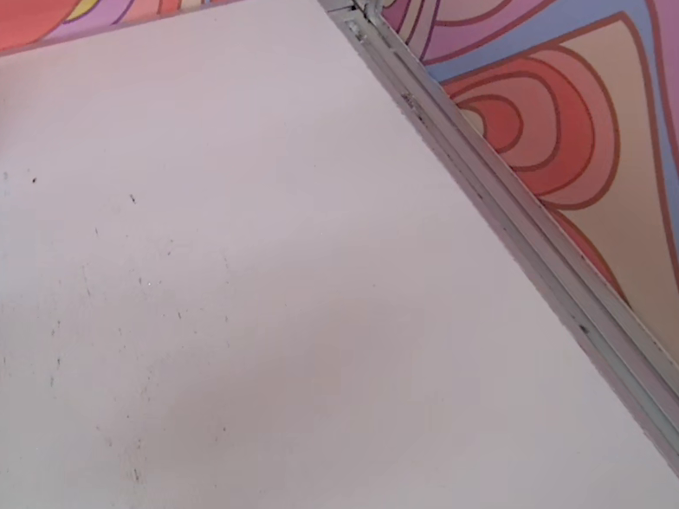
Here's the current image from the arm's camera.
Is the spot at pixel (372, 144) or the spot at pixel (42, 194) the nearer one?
spot at pixel (42, 194)
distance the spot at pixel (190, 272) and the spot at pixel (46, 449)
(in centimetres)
12.4
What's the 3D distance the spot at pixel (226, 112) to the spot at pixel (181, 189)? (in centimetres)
8.0
